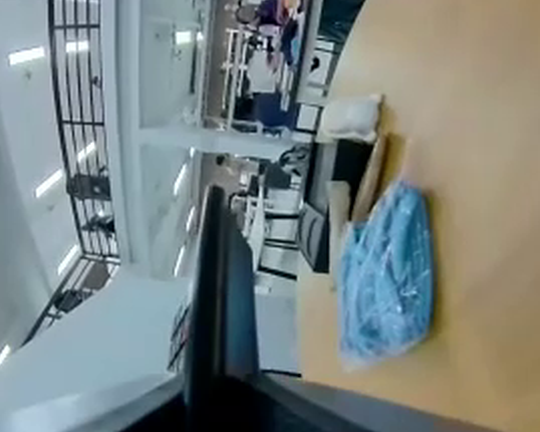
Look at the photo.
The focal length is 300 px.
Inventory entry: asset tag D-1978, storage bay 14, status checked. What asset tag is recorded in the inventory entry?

D-1978

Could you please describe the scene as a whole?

The image appears rotated, with a light wooden surface on the right holding a blue item in clear plastic, a white pouch-like item and some brown and dark objects. A dark piece of equipment intrudes from the lower edge. Behind it is a bright interior with white walls, ceiling lights, dark railings and a cluttered area with furniture.

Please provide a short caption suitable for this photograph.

A sideways view shows packaged items on a wooden surface inside a bright, white-walled interior.

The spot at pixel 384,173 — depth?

0.493 meters

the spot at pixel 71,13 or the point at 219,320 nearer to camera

the point at 219,320

